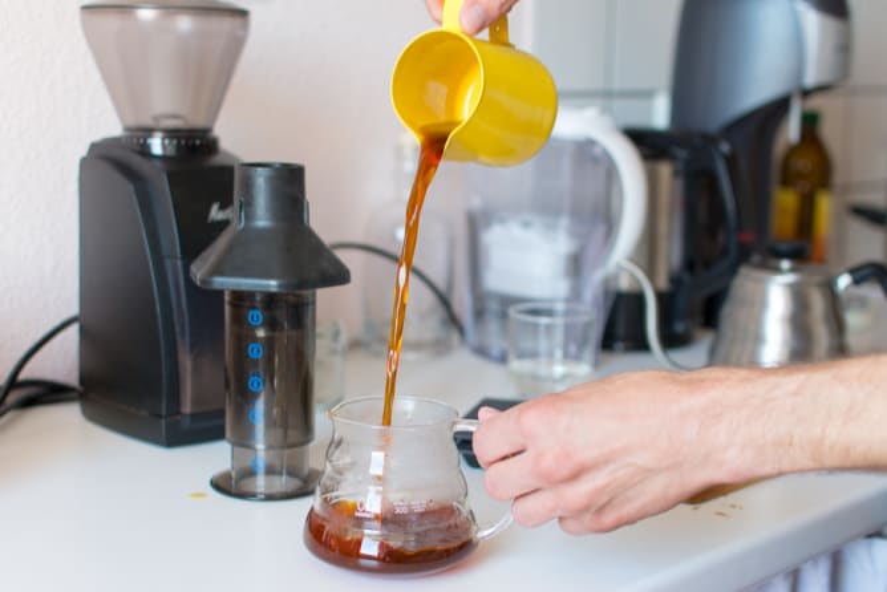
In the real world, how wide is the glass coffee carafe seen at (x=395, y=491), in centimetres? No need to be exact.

11 centimetres

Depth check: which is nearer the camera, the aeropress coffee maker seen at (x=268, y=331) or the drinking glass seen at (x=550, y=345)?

the aeropress coffee maker

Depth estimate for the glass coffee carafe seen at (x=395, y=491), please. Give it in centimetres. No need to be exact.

106 centimetres

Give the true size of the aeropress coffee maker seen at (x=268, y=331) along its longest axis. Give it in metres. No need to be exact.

0.23 metres

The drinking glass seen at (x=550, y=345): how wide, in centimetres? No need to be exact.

8 centimetres

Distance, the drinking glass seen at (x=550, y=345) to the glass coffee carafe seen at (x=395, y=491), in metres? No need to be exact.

0.42 metres

